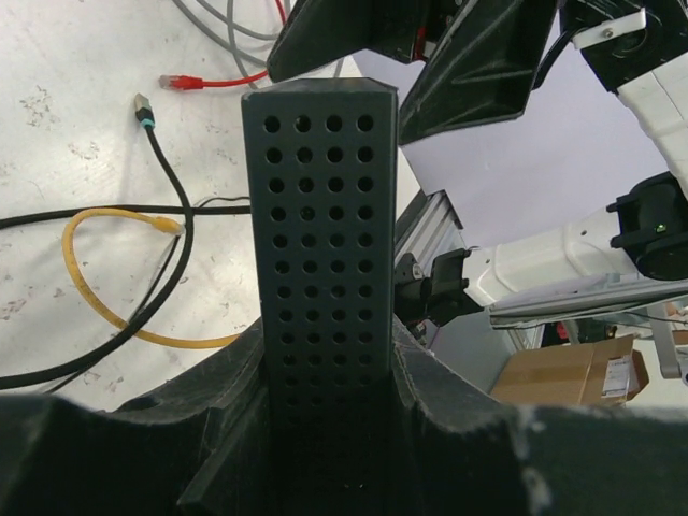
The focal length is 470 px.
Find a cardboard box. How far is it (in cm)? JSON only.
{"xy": [583, 373], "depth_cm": 83.4}
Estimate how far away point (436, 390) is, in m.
0.08
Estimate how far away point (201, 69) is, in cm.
53.5
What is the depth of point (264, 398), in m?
0.08
